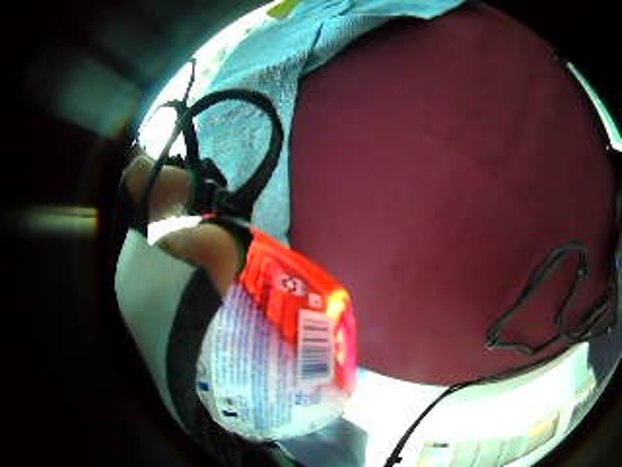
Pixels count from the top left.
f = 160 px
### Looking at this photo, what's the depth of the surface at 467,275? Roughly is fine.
4 inches

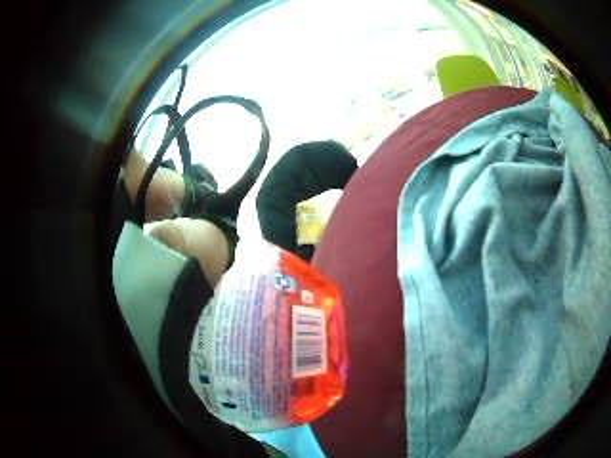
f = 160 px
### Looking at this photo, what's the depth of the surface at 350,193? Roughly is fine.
11 inches

